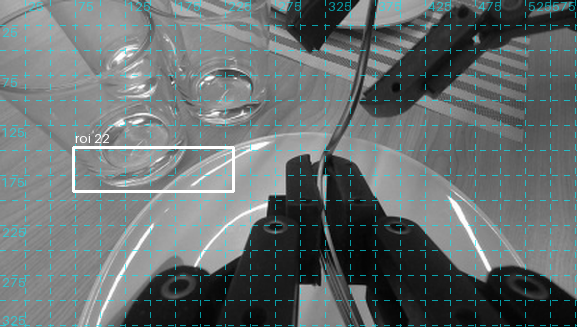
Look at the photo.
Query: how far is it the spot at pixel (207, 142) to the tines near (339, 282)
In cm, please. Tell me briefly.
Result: roughly 15.1 cm
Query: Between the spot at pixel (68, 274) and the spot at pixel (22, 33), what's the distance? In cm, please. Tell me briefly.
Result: approx 12.3 cm
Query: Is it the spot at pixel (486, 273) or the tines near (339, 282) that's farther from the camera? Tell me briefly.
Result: Probably the spot at pixel (486, 273).
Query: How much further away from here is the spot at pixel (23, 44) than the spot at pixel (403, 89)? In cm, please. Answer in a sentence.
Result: My estimate is 5.3 cm.
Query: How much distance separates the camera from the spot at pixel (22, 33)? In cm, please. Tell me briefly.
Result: Roughly 14.3 cm from the viewpoint.
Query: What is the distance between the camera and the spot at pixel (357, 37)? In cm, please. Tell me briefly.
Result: Depth: 28.1 cm.
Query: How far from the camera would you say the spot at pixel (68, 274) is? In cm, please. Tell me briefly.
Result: Approximately 15.4 cm.
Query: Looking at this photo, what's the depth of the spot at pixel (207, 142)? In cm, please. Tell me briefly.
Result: Close to 20.5 cm.
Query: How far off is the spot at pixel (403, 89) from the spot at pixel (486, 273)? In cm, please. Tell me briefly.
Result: Somewhere around 11.4 cm.
